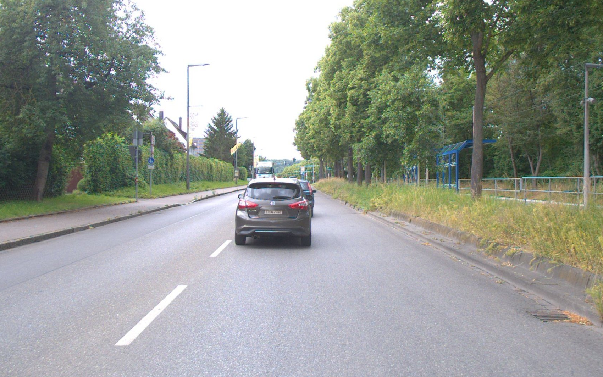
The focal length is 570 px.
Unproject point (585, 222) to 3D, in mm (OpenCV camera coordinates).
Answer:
(4254, 485, 8555)

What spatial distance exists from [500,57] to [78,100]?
16.6m

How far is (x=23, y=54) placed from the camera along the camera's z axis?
83.2 ft

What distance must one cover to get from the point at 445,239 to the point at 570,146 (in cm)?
3676

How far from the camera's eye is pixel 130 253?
12.2 metres

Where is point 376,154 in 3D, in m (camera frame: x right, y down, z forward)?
(4.33, -1.91, 33.17)

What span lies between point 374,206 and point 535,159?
3370 centimetres

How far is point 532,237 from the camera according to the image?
9570 millimetres

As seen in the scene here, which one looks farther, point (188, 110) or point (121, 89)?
point (188, 110)

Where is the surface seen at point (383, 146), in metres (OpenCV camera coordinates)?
(4.84, -2.37, 33.81)

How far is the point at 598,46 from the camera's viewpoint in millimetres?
9705

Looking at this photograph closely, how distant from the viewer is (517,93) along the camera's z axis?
45.0m

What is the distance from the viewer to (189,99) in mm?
51765

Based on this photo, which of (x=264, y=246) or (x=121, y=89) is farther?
(x=121, y=89)

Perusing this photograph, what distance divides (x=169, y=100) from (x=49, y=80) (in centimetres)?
510

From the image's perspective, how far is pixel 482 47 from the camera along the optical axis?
19.6 meters

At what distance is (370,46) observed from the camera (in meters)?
16.9

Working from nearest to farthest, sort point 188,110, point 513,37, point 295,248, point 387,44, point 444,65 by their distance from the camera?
point 513,37
point 295,248
point 387,44
point 444,65
point 188,110

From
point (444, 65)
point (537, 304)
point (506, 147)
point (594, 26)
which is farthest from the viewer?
point (506, 147)

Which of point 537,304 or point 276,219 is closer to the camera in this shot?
point 537,304

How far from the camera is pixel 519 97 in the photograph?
53.0 m

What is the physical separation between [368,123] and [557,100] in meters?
13.3

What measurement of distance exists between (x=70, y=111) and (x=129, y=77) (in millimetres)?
2874
